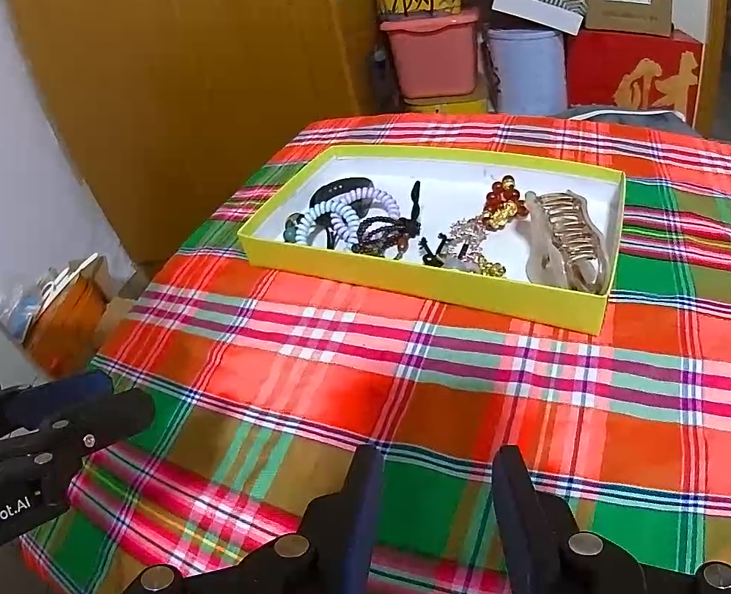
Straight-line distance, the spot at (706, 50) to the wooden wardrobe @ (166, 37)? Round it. ~1.35 meters
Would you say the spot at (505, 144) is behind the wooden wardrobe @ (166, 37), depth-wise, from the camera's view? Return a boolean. false
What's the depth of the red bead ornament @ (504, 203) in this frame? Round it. ~0.33 meters
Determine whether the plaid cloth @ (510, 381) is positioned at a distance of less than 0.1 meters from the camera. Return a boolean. false
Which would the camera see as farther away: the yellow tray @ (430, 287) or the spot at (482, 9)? the spot at (482, 9)
